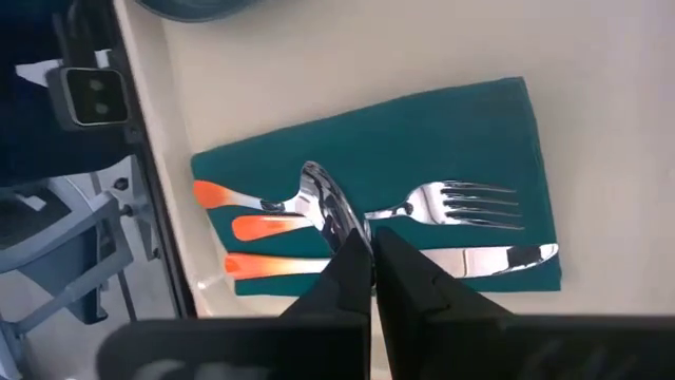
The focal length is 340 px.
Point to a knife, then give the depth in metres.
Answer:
(496, 257), 0.192 metres

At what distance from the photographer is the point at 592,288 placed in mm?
178

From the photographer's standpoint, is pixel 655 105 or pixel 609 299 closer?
pixel 655 105

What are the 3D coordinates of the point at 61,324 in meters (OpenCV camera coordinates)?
(-1.461, 0.730, 1.784)

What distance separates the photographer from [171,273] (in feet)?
1.11

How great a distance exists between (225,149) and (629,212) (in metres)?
0.24

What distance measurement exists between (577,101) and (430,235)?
0.10 m

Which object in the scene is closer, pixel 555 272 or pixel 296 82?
pixel 555 272

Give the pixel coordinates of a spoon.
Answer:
(324,207)

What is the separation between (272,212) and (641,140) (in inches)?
8.41

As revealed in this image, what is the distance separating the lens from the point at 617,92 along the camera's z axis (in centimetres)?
15.2

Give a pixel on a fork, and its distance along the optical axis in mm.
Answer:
(464, 204), 190 mm

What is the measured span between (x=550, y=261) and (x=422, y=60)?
0.13 meters

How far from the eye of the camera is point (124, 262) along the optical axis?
1092 mm

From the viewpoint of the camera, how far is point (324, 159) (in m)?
0.22

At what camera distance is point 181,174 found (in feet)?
0.90

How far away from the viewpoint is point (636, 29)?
0.472ft

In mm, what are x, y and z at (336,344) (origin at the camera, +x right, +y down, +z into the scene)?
(0, 16, 34)

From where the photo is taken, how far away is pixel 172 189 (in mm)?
273

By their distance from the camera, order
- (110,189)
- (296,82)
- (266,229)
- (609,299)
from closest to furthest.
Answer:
1. (609,299)
2. (296,82)
3. (266,229)
4. (110,189)
